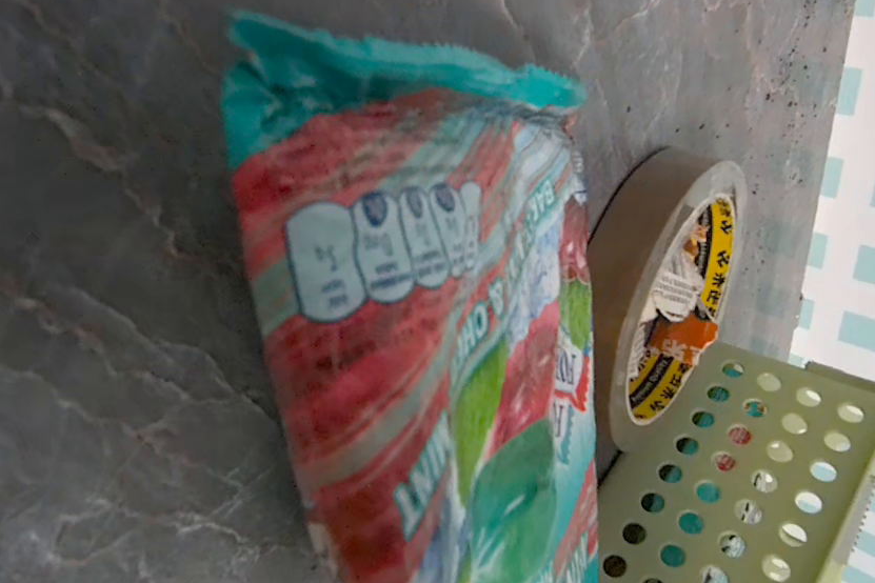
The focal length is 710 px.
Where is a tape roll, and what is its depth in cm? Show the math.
Location: (656, 212)
Edge pixels: (613, 457), (686, 151)
Apparent size = sqrt((686 - 613)^2 + (457 - 151)^2) = 315 px
True size ≈ 9.9 cm
Distance = focal length * true size / apparent size = 710 * 9.9 / 315 = 22.3 cm
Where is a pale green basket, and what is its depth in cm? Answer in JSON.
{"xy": [727, 545], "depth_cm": 26.2}
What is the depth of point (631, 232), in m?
0.218
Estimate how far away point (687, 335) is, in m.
0.269
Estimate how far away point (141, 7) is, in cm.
9.8
